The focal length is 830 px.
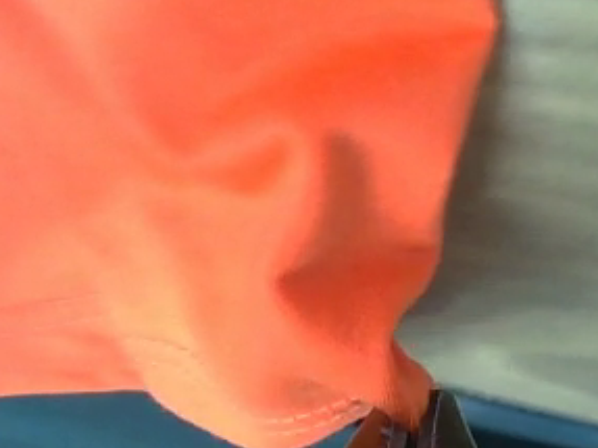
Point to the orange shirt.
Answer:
(132,69)

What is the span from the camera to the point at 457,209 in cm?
14.5

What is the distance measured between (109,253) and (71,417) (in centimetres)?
11.7

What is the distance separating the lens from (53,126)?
6.23 inches

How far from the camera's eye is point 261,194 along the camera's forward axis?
5.44 inches

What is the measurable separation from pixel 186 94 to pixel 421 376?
6.1cm

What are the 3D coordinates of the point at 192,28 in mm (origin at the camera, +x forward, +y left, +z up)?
(133, 16, 29)

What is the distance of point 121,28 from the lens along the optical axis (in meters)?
0.138

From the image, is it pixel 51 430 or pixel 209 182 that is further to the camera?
pixel 51 430

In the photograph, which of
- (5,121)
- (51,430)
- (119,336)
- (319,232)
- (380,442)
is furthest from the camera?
(51,430)

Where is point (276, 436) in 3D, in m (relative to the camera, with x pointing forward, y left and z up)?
(0.166, 0.005, -0.043)

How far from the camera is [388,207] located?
134mm

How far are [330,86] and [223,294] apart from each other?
4.6 centimetres

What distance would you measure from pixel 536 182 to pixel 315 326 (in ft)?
0.145

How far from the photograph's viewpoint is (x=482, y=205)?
0.467 feet

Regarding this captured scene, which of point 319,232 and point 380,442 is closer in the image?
point 380,442

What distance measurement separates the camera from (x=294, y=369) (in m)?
0.149

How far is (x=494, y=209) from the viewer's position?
142mm
